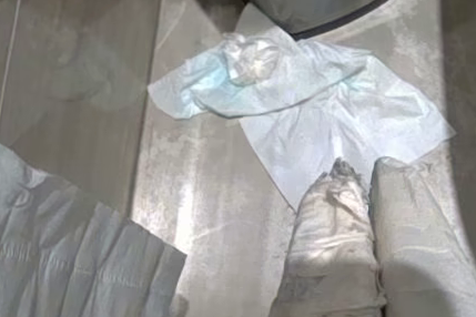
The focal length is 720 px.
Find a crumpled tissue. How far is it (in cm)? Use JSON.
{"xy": [296, 94], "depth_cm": 65.4}
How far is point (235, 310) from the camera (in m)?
0.632
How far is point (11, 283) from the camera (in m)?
0.194
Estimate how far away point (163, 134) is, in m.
0.663
